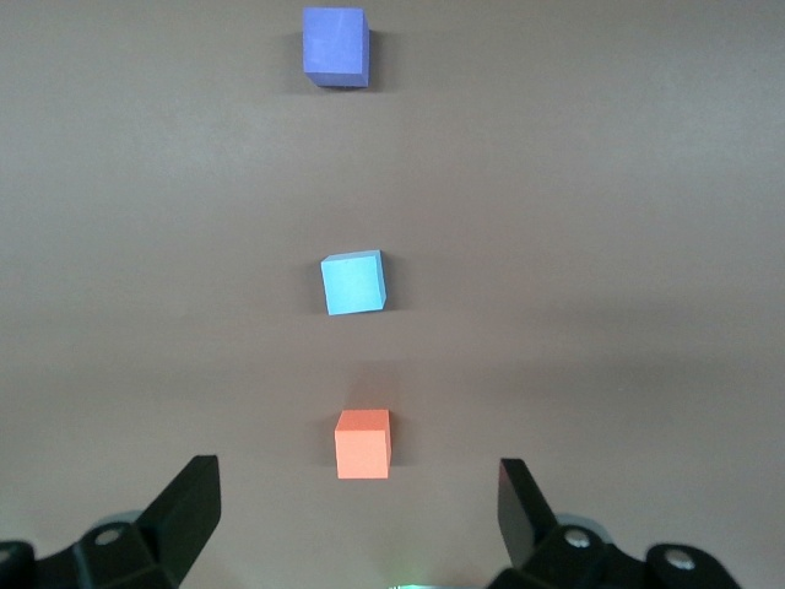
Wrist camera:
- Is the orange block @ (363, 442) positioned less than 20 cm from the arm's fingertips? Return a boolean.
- False
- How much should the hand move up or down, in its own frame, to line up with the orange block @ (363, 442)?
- Down by 15.9 cm
